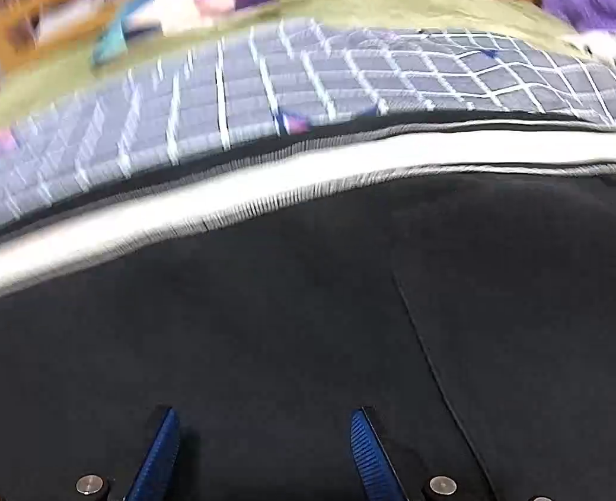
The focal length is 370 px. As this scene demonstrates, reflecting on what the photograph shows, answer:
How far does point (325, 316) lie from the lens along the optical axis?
0.140 meters

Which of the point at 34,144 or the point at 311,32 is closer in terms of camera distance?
the point at 34,144

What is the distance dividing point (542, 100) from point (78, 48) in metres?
0.982

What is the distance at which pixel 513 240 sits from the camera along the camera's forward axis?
0.155 m

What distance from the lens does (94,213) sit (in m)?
0.205

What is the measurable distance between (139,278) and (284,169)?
9.3 centimetres

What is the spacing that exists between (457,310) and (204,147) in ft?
0.689

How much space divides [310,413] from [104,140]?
294 millimetres

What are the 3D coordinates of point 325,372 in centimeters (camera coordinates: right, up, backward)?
(0.7, -4.3, -12.7)

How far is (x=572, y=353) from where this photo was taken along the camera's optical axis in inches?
4.70

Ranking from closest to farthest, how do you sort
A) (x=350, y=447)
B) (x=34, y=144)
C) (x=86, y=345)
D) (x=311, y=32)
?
(x=350, y=447)
(x=86, y=345)
(x=34, y=144)
(x=311, y=32)

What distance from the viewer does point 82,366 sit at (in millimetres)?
133

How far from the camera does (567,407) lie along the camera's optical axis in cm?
10.7

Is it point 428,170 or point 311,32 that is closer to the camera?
point 428,170

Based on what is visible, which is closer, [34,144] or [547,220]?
[547,220]

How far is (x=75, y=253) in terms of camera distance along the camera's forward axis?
0.183 meters

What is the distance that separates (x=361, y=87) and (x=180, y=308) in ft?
0.835

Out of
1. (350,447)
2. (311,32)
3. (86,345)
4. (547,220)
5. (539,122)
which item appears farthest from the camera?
(311,32)

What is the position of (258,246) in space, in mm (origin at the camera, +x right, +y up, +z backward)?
(-22, 2, -163)

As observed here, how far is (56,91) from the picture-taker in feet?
1.744

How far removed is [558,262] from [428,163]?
8.4cm

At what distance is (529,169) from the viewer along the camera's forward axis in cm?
18.4

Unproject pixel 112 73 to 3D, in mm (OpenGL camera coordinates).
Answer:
(-305, 312, -498)
